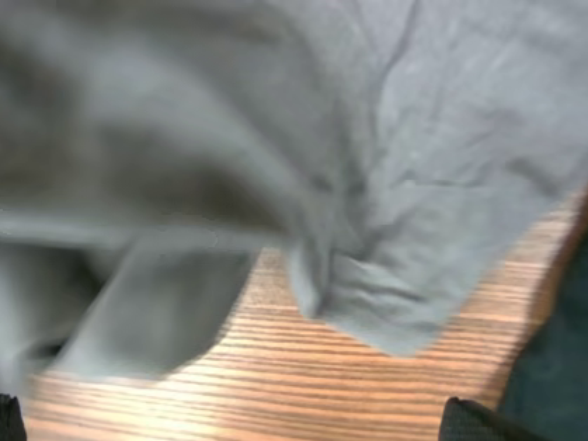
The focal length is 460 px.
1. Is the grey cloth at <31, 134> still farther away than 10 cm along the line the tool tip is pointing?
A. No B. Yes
B. Yes
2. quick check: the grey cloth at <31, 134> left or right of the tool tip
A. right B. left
B. left
